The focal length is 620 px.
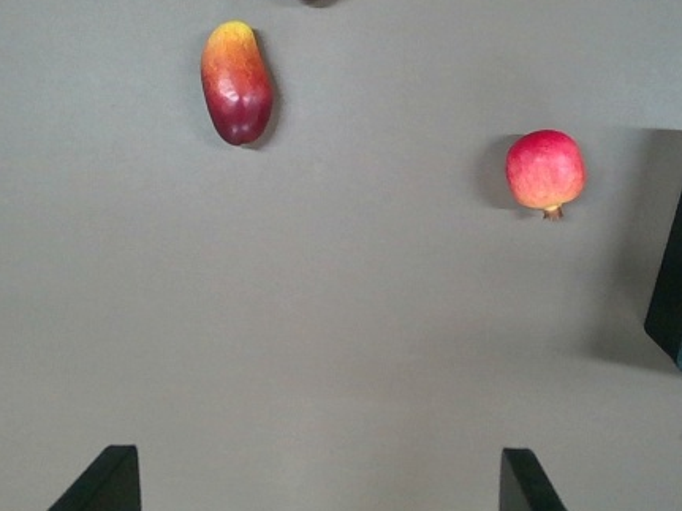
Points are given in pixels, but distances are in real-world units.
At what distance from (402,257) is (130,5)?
395mm

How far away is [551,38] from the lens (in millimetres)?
618

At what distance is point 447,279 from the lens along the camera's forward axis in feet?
2.19

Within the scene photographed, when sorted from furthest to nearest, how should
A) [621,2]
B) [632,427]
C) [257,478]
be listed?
[257,478] > [632,427] > [621,2]

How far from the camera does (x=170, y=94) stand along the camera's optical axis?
66.2cm

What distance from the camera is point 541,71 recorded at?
0.62 metres

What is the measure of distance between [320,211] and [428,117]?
151 millimetres

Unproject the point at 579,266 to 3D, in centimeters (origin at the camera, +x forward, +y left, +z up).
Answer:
(65.3, -25.7, -1.2)

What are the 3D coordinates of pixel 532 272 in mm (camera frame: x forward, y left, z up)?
(658, -207, -19)

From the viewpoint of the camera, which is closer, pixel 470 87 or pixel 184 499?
pixel 470 87

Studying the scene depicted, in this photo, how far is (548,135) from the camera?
1.910 feet

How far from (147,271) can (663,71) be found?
0.59 m

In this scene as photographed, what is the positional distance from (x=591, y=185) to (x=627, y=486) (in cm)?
34.4

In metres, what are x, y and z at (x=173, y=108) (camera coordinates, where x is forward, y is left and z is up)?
(0.664, 0.181, 0.159)

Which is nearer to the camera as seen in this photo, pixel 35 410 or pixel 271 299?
pixel 271 299

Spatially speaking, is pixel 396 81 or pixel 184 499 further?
pixel 184 499

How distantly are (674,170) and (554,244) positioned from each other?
14.5 centimetres

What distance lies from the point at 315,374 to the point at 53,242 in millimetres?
332

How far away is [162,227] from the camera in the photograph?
0.69 meters

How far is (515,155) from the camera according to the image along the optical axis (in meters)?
0.59

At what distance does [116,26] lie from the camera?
655mm

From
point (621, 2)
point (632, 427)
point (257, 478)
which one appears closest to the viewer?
point (621, 2)

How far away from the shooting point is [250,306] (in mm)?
691
